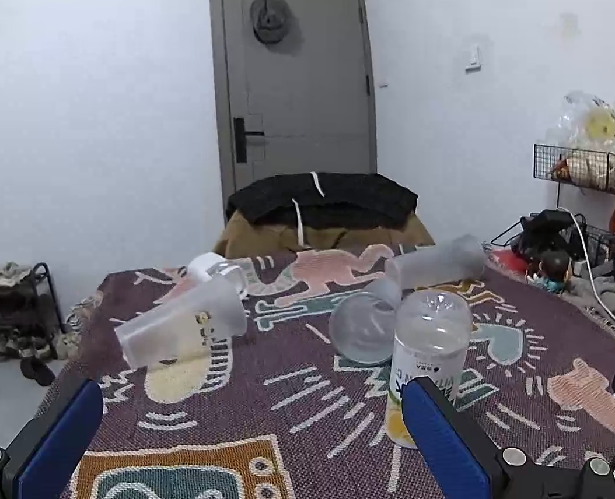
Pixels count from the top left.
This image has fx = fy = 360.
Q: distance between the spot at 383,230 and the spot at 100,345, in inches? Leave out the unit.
27.1
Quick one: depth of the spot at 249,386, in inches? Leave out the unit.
14.2
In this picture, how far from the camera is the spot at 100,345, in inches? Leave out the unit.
14.8
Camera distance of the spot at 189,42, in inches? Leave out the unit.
61.3
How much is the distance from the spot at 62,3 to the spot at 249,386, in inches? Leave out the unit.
82.9
